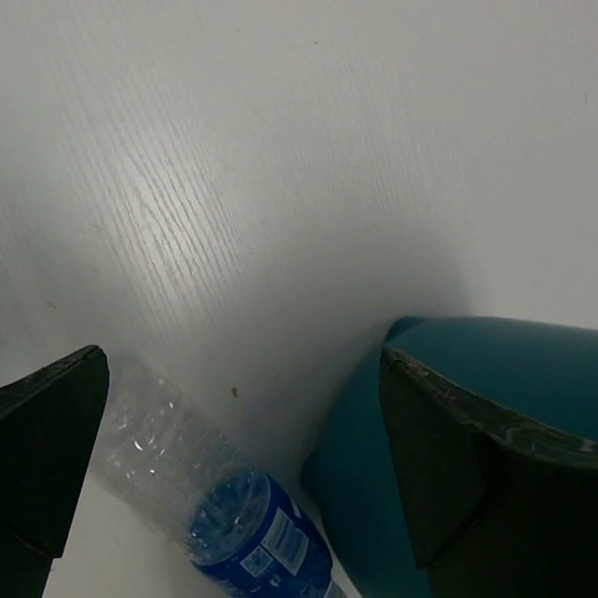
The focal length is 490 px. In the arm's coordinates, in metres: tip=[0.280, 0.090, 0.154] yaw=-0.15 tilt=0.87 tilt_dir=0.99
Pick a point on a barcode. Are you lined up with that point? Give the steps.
Barcode: at (285, 541)
Spot straight below the gripper: (138, 305)
Offset right in the picture ~ 0.064 m
Offset up in the picture ~ -0.127 m
Picture right, in the arm's axes = (cos(yaw), sin(yaw)) = (cos(-0.15), sin(-0.15)) = (0.989, -0.149)
Picture up, in the arm's axes = (-sin(yaw), cos(yaw)) = (0.149, 0.989)
Move = offset right * picture right + offset up * picture up = 0.064 * (0.989, -0.149) + (-0.127) * (0.149, 0.989) = (0.044, -0.135) m
Target = tip + move = (0.280, 0.090) + (0.044, -0.135) = (0.324, -0.045) m
Length of the move = sqrt(0.044**2 + (-0.135)**2) = 0.142 m
Lined up (within 0.02 m)? 0.142 >= 0.02, so no
